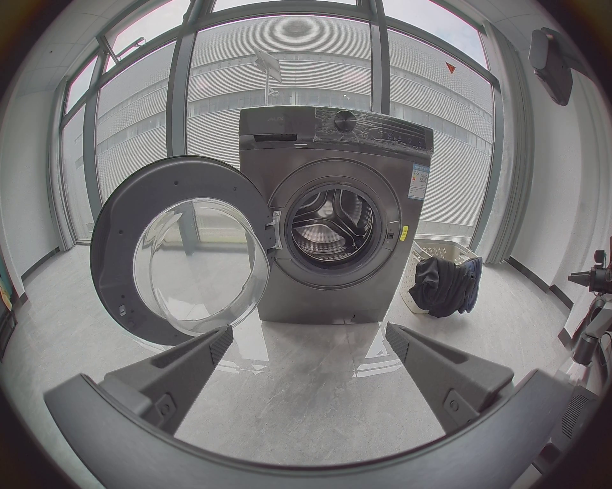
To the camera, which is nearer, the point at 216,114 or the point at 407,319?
the point at 407,319

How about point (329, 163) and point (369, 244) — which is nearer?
point (329, 163)

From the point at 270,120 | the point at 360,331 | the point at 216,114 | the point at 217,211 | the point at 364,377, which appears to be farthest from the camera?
the point at 216,114

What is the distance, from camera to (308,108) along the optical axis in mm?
365

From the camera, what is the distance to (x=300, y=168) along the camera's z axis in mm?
437

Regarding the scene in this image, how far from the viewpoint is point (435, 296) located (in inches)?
24.01

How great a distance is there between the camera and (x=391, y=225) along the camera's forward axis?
0.510 meters

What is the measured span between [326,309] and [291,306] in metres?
0.148

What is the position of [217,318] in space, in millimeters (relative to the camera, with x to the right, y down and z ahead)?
(-219, 188, 367)

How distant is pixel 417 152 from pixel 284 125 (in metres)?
0.388

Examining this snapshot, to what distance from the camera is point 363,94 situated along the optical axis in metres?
0.877

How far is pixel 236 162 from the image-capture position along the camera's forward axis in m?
1.091

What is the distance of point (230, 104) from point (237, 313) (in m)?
1.326

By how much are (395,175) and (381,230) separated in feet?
0.588

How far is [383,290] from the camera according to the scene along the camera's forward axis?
623 mm

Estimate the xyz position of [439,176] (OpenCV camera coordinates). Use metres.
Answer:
(1.179, -0.589, 1.153)

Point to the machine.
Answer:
[335, 210]

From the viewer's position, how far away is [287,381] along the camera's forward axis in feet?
1.594
